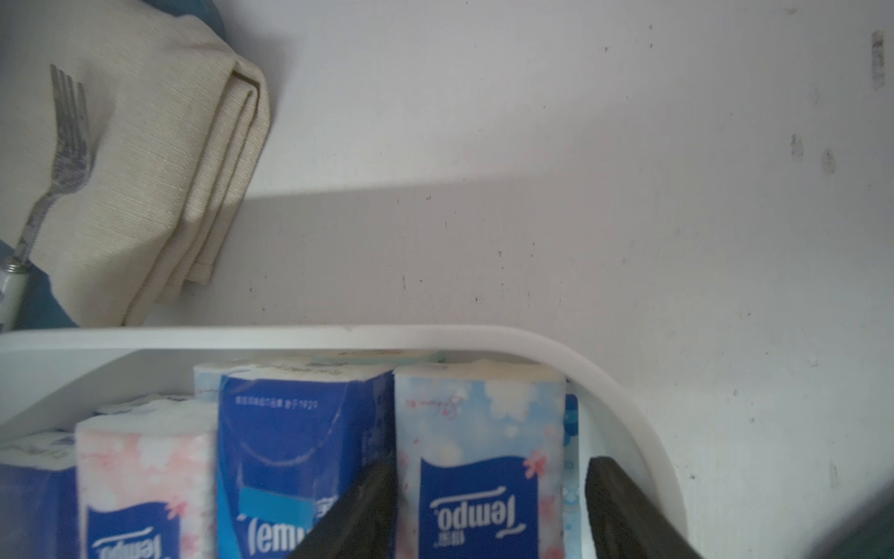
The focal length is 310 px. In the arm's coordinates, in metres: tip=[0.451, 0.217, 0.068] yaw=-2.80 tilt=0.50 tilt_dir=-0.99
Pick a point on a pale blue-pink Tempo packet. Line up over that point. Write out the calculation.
Pale blue-pink Tempo packet: at (479, 426)
Spot straight below the gripper: (479, 469)
Error right in the picture ≈ 0.002 m
Error up in the picture ≈ 0.021 m
Picture right, in the arm's axes = (cos(yaw), sin(yaw)) = (cos(-2.80), sin(-2.80)) = (-0.942, -0.335)
Picture up, in the arm's axes = (-sin(yaw), cos(yaw)) = (0.335, -0.942)
Move = error right × picture right + error up × picture up = 0.002 × (-0.942, -0.335) + 0.021 × (0.335, -0.942) = (0.005, -0.020) m
New position = tip + move = (0.451, 0.217) + (0.005, -0.020) = (0.456, 0.197) m
Length of the move = √(0.005² + (-0.020)²) = 0.021 m
Lined up before the move (within 0.02 m)? 0.021 ≥ 0.02, so no
